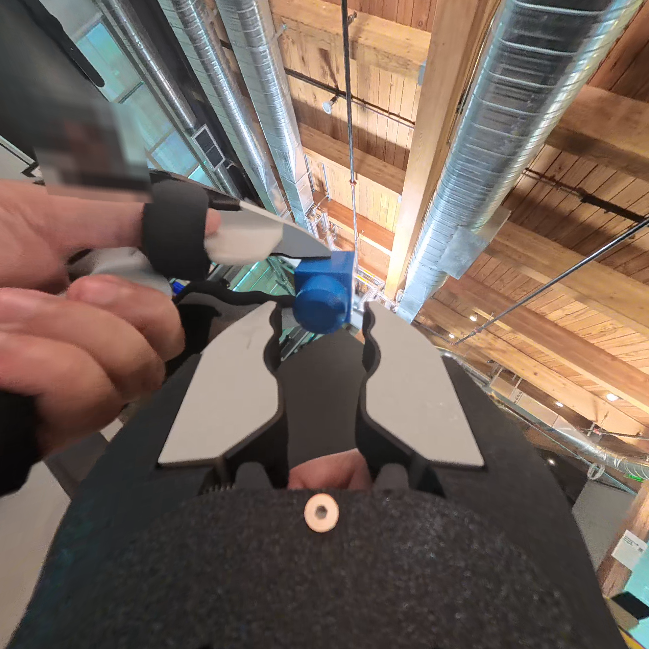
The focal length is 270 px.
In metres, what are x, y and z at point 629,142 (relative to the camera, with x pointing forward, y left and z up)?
(1.579, -1.768, 1.056)

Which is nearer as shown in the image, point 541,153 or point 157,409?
point 157,409

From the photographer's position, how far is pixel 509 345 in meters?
4.860

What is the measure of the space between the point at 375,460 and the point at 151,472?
5.4cm

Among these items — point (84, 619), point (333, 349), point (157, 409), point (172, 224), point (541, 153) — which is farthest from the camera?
point (541, 153)

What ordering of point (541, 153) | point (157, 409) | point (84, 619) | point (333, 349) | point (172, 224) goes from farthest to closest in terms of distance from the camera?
point (541, 153) > point (333, 349) > point (172, 224) > point (157, 409) > point (84, 619)

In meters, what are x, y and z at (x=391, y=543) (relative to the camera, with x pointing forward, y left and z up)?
(0.045, -0.011, -0.037)

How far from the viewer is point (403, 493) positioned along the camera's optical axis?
0.171 feet

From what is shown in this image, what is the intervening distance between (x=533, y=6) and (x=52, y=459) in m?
1.970

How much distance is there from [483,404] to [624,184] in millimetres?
3098

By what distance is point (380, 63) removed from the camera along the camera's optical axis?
2.113m

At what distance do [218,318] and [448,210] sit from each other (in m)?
2.381

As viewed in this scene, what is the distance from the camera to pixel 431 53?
1.606 m

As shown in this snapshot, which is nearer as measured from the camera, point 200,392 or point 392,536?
point 392,536

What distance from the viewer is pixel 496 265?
3539mm

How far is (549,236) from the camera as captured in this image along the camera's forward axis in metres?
2.728

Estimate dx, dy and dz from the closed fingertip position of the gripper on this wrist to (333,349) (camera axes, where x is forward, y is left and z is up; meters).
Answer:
(0.445, -0.019, -0.063)

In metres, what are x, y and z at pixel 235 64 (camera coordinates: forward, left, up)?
(3.274, 1.067, 3.128)

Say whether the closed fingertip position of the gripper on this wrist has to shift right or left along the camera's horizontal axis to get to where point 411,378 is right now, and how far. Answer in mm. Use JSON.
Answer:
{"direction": "right", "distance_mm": 27}

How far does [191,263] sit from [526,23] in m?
1.756

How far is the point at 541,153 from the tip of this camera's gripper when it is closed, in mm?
3013

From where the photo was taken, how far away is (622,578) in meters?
3.815

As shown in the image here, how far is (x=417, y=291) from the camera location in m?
3.587

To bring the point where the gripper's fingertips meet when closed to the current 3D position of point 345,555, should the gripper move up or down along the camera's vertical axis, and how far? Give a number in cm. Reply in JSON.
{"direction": "down", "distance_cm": 4.7}

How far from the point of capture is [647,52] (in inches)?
58.56

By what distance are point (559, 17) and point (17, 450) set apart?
5.898 ft
